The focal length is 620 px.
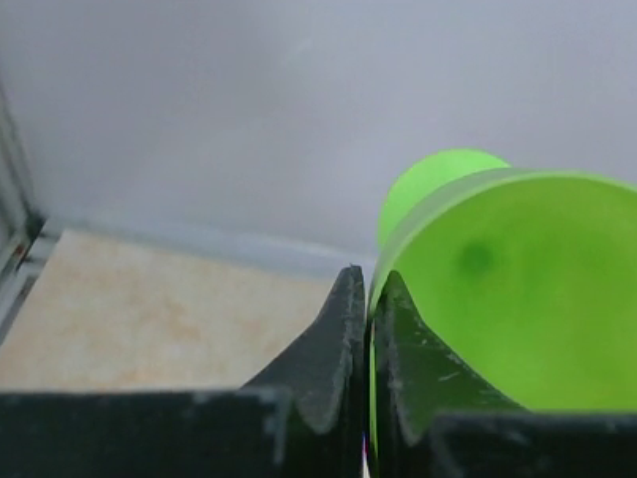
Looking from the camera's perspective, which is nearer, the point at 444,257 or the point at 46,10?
the point at 444,257

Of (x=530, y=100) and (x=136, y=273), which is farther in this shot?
(x=136, y=273)

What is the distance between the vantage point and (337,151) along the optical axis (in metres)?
0.525

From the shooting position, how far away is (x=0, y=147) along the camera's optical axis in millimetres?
568

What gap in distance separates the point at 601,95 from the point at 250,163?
0.974 ft

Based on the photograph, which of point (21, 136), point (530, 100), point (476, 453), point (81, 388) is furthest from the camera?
point (21, 136)

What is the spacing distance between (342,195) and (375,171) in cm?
4.6

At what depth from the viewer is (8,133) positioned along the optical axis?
1.855ft

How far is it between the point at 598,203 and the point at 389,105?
340 mm

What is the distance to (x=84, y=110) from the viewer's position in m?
0.537

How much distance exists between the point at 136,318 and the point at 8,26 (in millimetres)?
265

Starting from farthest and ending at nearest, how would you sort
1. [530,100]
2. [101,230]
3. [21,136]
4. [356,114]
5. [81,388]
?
[101,230], [21,136], [81,388], [356,114], [530,100]

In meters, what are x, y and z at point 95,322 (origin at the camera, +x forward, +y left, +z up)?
(0.576, 0.199, -0.074)

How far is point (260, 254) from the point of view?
2.099 ft

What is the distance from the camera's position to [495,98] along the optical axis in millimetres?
450

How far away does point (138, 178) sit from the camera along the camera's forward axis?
600 millimetres

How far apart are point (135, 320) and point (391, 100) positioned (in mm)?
307

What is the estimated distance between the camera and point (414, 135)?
0.494m

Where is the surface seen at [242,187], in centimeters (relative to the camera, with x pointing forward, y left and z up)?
(58.4, 7.0, 4.9)

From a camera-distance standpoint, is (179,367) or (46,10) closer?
(46,10)

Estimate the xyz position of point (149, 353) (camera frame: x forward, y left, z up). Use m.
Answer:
(0.565, 0.148, -0.101)

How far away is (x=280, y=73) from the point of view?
1.537ft

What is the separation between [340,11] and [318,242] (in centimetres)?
27.3
